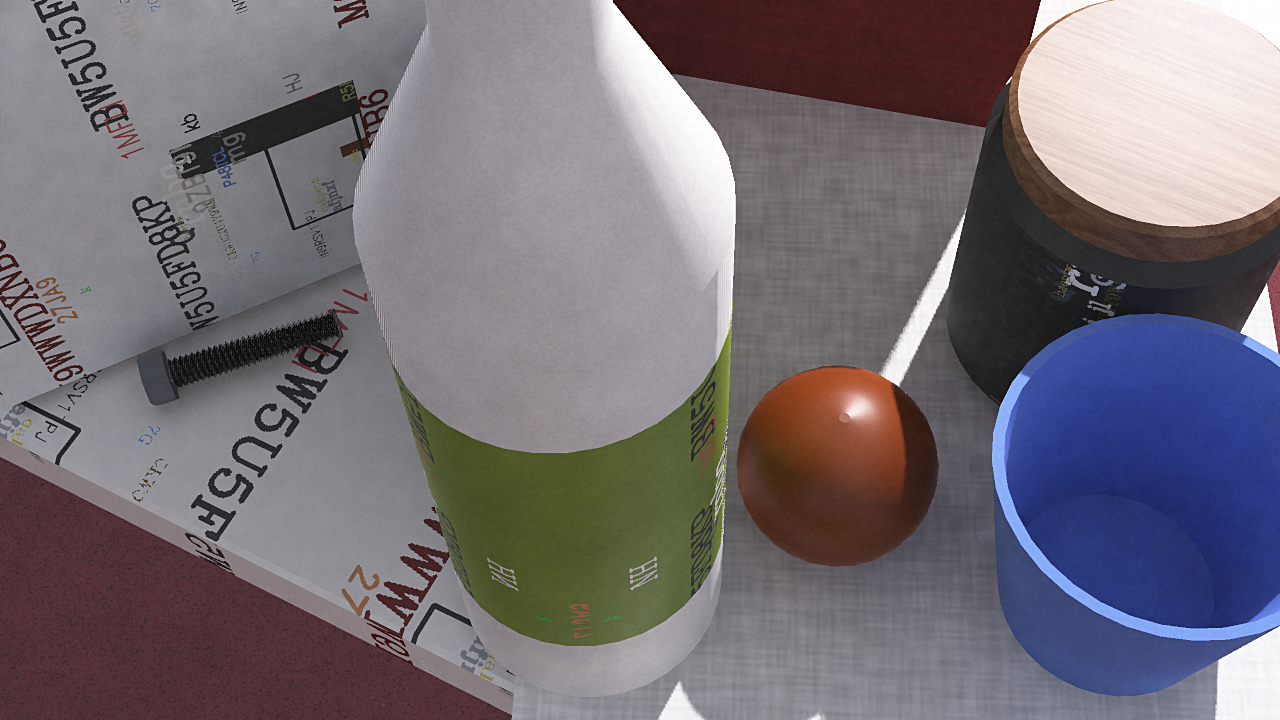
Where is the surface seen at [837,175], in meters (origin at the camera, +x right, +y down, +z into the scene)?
(0.066, -0.062, 0.566)

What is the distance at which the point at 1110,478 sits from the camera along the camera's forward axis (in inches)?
19.44

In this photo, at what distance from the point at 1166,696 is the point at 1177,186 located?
14.6 centimetres

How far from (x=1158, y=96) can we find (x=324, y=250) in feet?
0.84

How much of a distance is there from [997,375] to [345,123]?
20.6cm

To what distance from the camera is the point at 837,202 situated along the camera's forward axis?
56.1 cm

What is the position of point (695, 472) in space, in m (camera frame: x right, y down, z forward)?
(0.013, 0.026, 0.387)

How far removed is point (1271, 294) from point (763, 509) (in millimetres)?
1238

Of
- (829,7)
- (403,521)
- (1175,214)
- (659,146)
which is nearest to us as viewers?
(659,146)

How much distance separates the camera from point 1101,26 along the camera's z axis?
17.85 inches

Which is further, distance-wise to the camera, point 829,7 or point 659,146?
point 829,7

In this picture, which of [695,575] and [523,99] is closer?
[523,99]

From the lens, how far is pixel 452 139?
29.3cm

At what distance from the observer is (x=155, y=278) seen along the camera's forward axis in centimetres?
51.1

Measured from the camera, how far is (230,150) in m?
0.48

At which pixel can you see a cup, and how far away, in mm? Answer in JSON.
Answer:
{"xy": [1139, 501], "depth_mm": 498}

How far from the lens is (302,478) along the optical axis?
0.52 metres

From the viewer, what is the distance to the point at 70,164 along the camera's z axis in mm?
457

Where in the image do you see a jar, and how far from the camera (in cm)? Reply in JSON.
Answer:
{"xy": [1119, 183], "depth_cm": 42.7}
